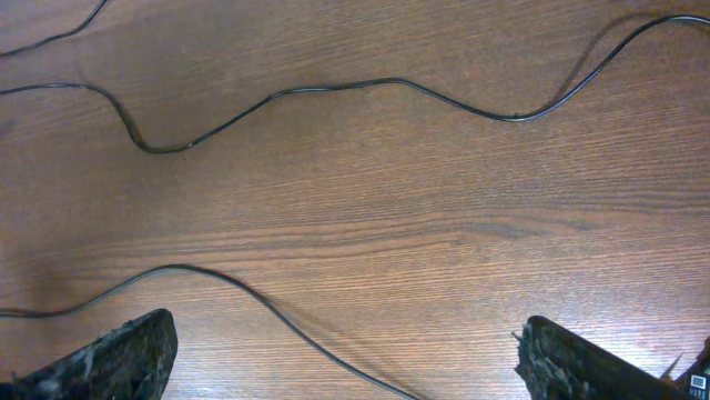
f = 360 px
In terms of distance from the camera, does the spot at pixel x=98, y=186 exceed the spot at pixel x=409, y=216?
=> yep
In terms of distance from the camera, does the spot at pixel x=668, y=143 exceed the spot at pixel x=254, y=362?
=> nope
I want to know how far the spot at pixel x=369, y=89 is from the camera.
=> 31.8 cm
